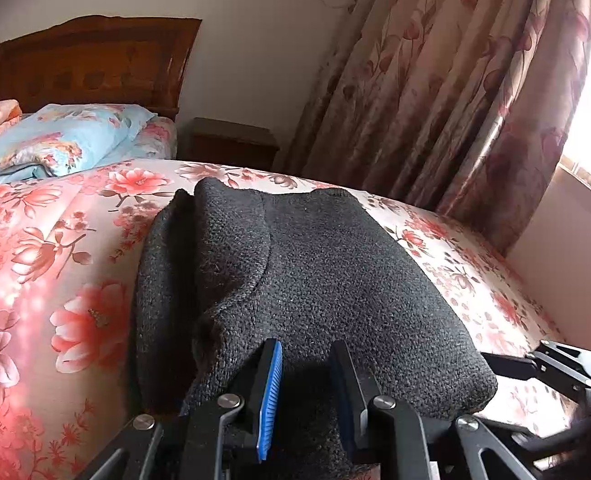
From this vantage point, how far off is the spot at pixel 244,174 (inches)?
=> 16.5
Is the spot at pixel 245,93 less than 30 inches away from where the picture was taken? Return a boolean.
=> False
How much farther into the scene does the spot at pixel 332,81 lie than the spot at pixel 493,415 (inches)?
=> 44.8
what depth is the spot at pixel 207,225 at
Give it in inches.
=> 6.9
the depth at the spot at pixel 142,356 (inches)?
=> 4.7
